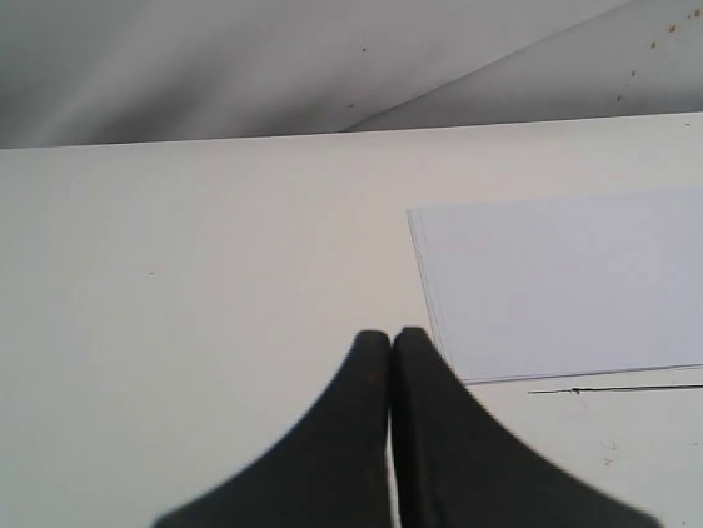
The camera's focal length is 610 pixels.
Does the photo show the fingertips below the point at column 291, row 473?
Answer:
no
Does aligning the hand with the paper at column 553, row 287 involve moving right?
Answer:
yes
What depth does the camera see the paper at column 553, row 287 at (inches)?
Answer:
around 17.4 inches
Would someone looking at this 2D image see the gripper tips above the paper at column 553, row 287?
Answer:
no
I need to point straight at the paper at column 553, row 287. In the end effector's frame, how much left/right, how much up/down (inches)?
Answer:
right by 4.7 inches, down by 4.7 inches
